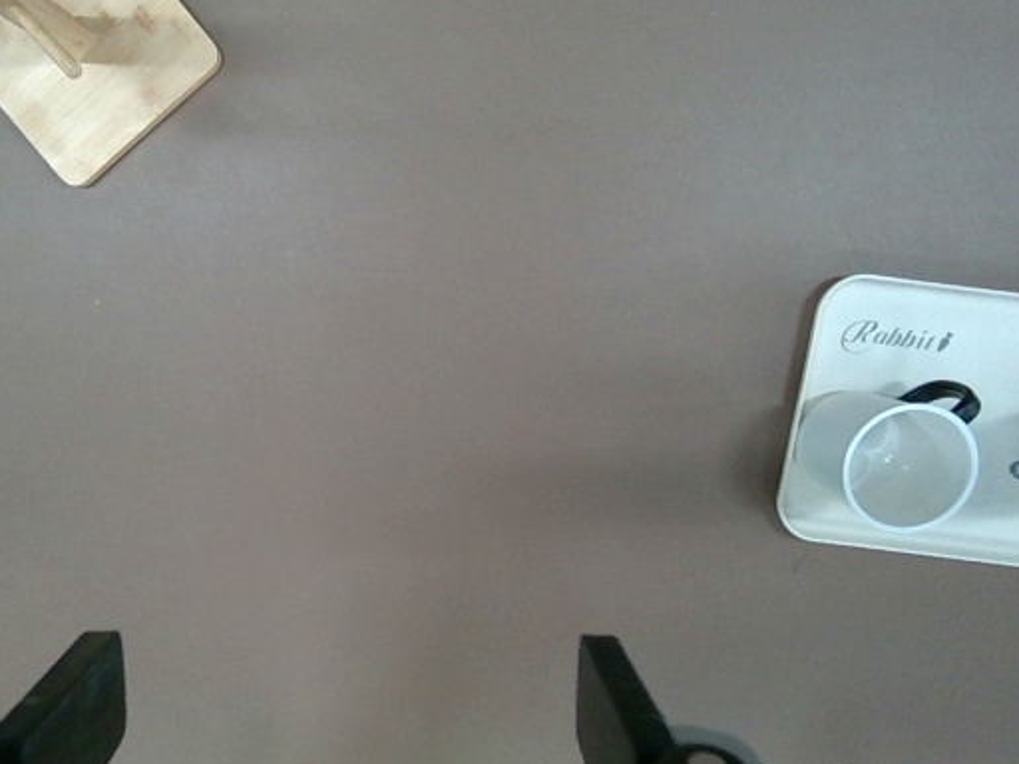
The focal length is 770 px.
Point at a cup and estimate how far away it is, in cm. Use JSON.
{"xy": [898, 456], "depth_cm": 62.5}
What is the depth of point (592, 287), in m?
0.619
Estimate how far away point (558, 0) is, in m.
0.587
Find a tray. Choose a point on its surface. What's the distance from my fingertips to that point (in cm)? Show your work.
Where the fingertips would meet: pixel (349, 677), depth ≈ 16.4 cm
Tray: pixel (890, 337), depth ≈ 61.6 cm
Ahead = object depth − fingertip depth = 61.6 − 16.4 = 45.2 cm
Right of the fingertips ≈ 40.7 cm
Down from the fingertips ≈ -10.2 cm
Total distance = √(ahead² + right² + down²) = √(45.2² + 40.7² + (-10.2)²) = 61.7 cm
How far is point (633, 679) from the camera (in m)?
0.131
